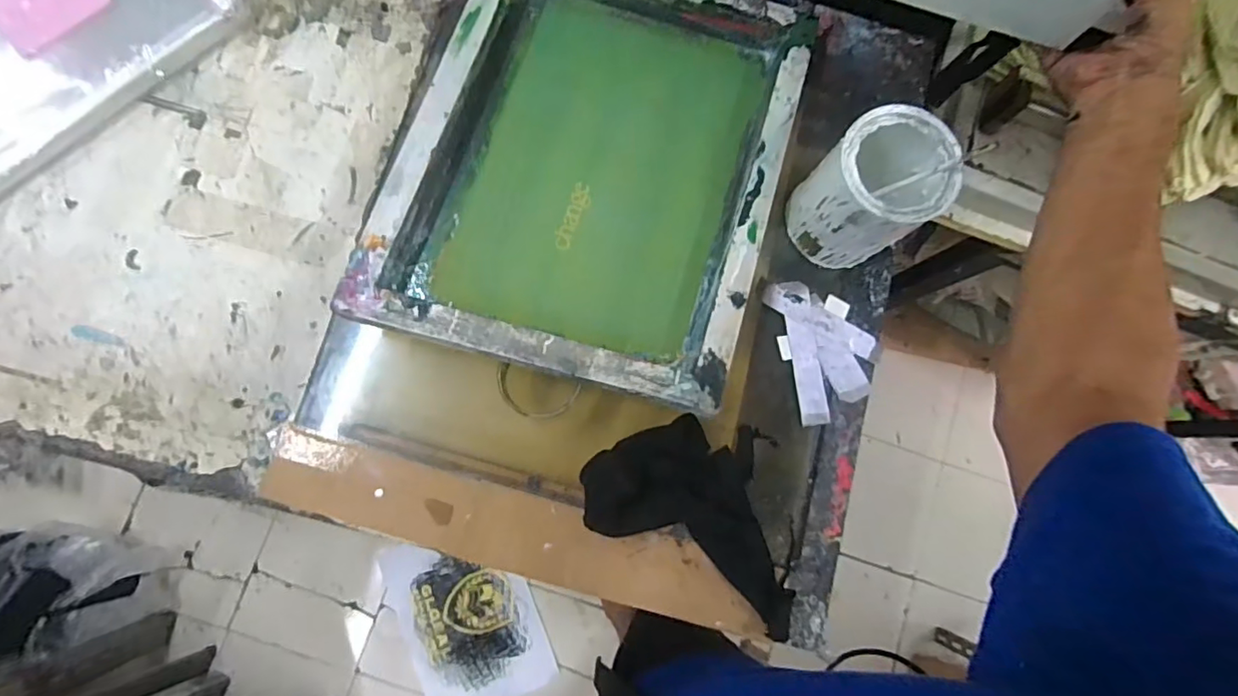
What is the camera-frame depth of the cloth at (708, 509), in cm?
56.8
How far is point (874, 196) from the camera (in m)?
0.507
